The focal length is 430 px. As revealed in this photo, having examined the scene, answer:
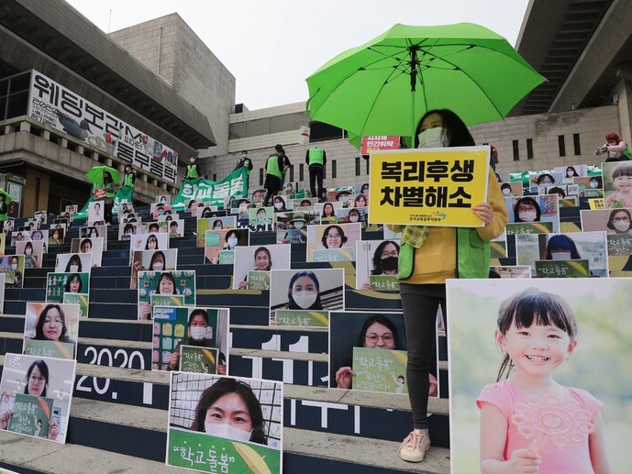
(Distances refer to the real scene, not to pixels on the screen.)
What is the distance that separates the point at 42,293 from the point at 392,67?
5.38 meters

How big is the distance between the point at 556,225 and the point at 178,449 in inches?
217

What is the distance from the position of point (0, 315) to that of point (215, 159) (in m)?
23.1

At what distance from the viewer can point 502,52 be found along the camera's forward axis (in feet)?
8.94

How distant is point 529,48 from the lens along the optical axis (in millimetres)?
20874

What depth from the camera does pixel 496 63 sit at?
285 centimetres

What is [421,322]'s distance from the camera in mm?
2117

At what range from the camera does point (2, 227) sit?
36.1ft

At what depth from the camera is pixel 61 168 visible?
16.9 metres

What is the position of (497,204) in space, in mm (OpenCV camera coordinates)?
(866, -152, 2194)

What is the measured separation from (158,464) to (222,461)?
0.42 meters

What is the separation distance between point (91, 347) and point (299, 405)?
87.3 inches

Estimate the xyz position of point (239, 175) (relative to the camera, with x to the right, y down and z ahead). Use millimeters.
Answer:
(-2461, -1948, 13443)

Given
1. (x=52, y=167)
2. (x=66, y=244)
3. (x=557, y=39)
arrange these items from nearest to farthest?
1. (x=66, y=244)
2. (x=52, y=167)
3. (x=557, y=39)

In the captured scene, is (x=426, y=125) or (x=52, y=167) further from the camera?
(x=52, y=167)

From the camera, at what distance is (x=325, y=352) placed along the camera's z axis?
3.30 m

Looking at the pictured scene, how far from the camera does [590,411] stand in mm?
1680

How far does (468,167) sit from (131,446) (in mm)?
2387

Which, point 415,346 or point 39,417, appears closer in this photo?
point 415,346

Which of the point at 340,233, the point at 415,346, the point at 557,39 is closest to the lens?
the point at 415,346

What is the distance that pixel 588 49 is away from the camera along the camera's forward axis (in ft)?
66.7

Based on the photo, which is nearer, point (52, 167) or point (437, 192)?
point (437, 192)

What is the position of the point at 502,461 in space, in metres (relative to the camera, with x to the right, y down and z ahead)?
(0.70, 0.86, 1.70)
